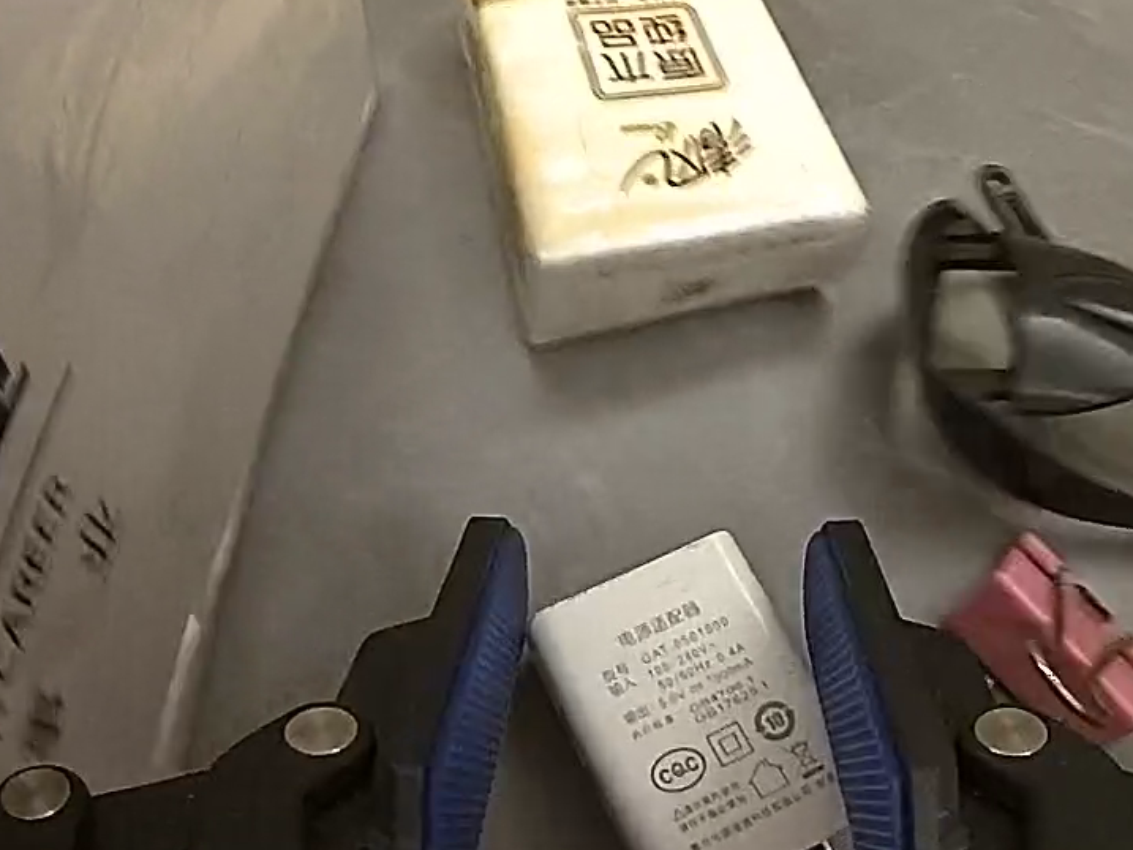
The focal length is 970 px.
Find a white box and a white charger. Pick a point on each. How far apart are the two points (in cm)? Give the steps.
White box: pixel (666, 155), depth ≈ 14.9 cm
White charger: pixel (675, 675), depth ≈ 10.9 cm
Offset across the image ≈ 6.6 cm
Depth offset = 14.9 − 10.9 = 4.0 cm
Straight-line distance = √(offset across the image² + depth offset²) = √(6.6² + 4.0²) = 7.7 cm
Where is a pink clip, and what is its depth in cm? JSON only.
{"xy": [1053, 646], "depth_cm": 12.6}
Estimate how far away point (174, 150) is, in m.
0.10
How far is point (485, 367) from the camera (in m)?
0.15
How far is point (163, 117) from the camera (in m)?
0.09
